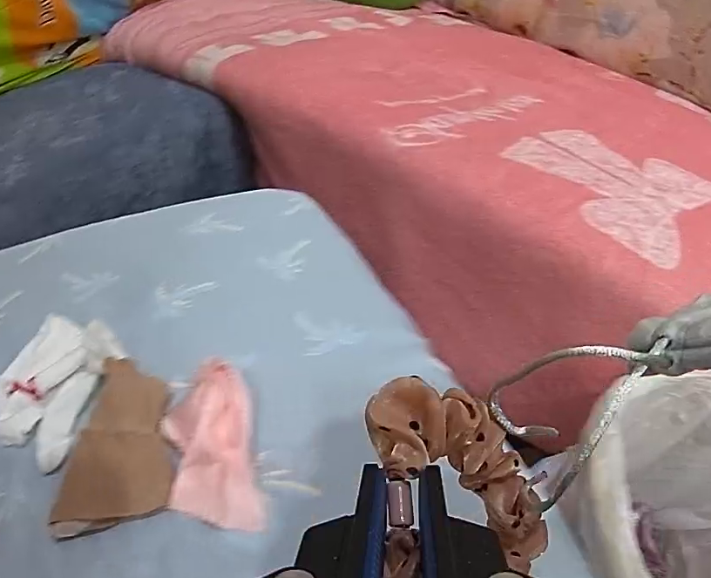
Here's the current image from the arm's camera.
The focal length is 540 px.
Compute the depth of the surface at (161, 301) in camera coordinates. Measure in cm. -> Approximately 38.9 centimetres
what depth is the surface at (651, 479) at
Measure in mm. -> Approximately 418 millimetres
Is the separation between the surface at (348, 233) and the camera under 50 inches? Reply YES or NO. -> YES
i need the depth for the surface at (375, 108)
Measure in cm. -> Approximately 58.5 centimetres
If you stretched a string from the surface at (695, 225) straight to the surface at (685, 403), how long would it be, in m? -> Approximately 0.221 metres
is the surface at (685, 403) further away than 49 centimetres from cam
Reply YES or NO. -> NO
